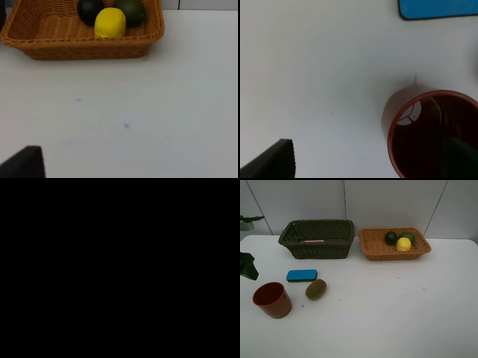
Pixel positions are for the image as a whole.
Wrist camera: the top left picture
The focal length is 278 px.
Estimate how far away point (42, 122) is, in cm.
44.5
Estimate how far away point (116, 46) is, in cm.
48.8
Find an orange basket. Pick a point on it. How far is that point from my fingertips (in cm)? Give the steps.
Where the fingertips would meet: pixel (153, 158), depth ≈ 12.0 cm
Orange basket: pixel (82, 50), depth ≈ 50.5 cm
Ahead = object depth - fingertip depth = 50.5 - 12.0 = 38.5 cm
Right of the fingertips ≈ -11.2 cm
Down from the fingertips ≈ -9.7 cm
Distance = sqrt(ahead^2 + right^2 + down^2) = sqrt(38.5^2 + (-11.2)^2 + (-9.7)^2) = 41.3 cm
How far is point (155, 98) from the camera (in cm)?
47.6
